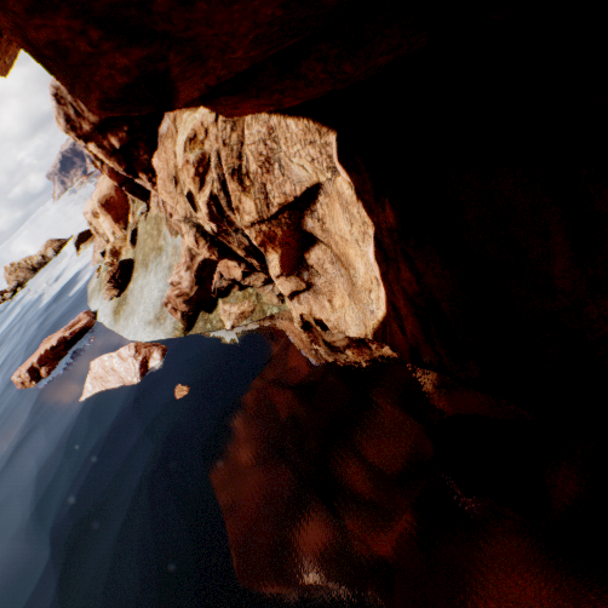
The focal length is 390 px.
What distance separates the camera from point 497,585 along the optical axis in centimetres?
355

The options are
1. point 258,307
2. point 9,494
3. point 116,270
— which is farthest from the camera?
point 116,270

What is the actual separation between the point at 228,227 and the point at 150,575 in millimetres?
6068

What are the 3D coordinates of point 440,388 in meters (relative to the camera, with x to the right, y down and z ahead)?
(1.91, 1.18, 5.30)

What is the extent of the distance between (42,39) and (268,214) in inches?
164

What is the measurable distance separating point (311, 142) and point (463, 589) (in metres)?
5.90

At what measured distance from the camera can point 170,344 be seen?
11649 millimetres

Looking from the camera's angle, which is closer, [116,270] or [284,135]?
[284,135]

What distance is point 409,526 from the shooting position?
4.37 metres

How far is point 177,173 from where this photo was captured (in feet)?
26.0

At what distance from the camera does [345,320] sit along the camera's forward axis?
7061 millimetres

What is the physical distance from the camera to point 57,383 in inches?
626

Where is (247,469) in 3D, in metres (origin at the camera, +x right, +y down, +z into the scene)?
(-0.95, 2.82, 6.50)

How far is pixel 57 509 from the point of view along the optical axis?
9.45m

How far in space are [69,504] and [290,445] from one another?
664 centimetres

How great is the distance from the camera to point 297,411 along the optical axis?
262 inches

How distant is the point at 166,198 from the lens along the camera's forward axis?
822 centimetres

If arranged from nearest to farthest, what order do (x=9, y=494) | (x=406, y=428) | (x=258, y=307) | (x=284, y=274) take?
1. (x=406, y=428)
2. (x=284, y=274)
3. (x=258, y=307)
4. (x=9, y=494)

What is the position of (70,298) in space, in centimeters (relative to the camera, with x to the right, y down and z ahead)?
(-1474, -30, 2512)

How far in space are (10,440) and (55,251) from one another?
1450 inches

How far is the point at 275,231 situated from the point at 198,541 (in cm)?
526

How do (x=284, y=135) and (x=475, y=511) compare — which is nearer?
(x=475, y=511)

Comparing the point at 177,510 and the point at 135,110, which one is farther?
the point at 177,510
